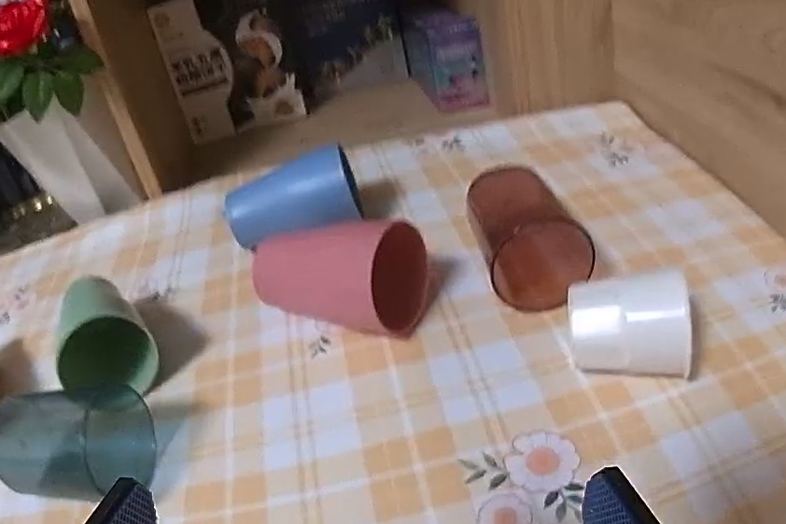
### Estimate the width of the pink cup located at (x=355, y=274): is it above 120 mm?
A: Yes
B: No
B

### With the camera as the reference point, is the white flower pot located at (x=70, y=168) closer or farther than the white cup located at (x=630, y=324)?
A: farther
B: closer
A

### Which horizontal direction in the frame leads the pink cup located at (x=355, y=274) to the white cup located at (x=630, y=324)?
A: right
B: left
A

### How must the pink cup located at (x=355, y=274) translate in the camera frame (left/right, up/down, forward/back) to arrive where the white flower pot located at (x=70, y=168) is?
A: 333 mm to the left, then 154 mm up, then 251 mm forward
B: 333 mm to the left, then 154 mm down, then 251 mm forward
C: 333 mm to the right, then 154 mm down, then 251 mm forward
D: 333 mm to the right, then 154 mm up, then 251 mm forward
A

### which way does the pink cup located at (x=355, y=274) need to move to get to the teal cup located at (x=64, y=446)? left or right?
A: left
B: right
A

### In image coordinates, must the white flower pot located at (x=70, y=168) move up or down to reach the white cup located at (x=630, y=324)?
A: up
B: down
B

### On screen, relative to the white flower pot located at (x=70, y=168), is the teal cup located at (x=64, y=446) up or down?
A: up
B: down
B

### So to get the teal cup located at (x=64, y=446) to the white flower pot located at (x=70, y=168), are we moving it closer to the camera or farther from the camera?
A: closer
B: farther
B

